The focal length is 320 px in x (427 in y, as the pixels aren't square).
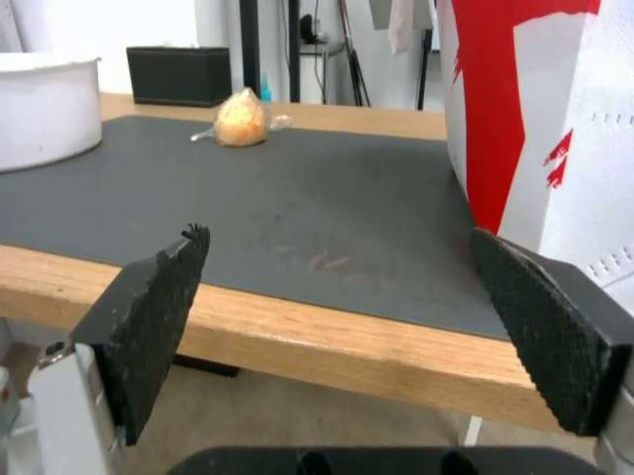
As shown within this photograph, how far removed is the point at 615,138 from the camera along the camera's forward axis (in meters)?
0.162

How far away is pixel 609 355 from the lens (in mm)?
70

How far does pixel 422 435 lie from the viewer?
1058 mm

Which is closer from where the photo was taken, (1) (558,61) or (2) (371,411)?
(1) (558,61)

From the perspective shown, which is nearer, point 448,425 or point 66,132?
point 66,132

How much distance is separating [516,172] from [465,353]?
8.7 centimetres

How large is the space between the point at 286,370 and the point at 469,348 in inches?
4.53

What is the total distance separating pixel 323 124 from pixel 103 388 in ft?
1.913

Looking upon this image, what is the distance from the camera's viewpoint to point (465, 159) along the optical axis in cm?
24.4

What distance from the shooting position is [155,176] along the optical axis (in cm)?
39.2

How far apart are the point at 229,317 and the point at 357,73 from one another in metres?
2.717

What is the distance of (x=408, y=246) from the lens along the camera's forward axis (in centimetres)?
27.4

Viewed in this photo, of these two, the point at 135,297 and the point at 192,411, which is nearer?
the point at 135,297

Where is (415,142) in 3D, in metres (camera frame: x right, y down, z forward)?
(0.157, -0.112, 0.516)

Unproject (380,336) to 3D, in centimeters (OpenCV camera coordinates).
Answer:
(4.0, 4.8, 20.3)

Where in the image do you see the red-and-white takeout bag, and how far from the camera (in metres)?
[541,119], 0.173 metres

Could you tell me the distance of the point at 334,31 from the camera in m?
2.716

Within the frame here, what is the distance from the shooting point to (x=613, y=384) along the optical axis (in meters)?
0.072
